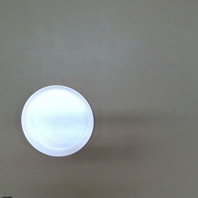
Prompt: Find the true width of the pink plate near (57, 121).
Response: Just about 18.6 cm.

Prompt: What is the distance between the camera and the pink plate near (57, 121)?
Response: It's roughly 54.5 cm from the lens.

